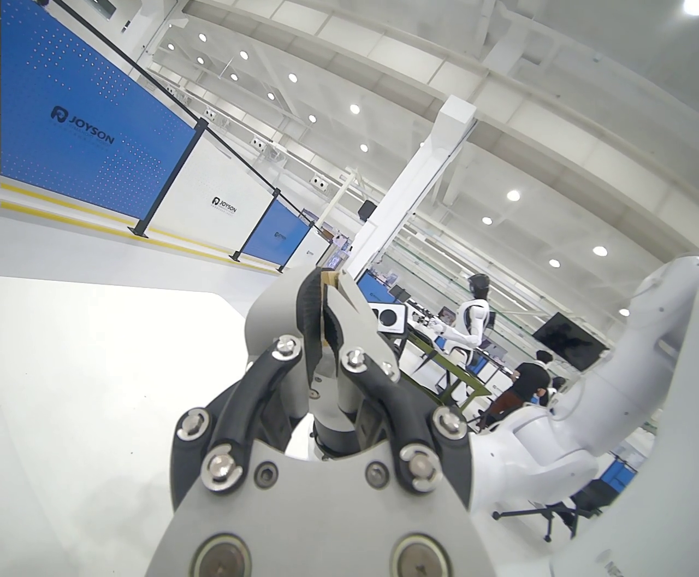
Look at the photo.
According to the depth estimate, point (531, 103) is 4.4 m from the camera.
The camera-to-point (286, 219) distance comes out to 4.5 m.
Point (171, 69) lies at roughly 6.7 m from the camera.
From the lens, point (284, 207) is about 4.2 m away.
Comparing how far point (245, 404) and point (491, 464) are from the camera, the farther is point (491, 464).
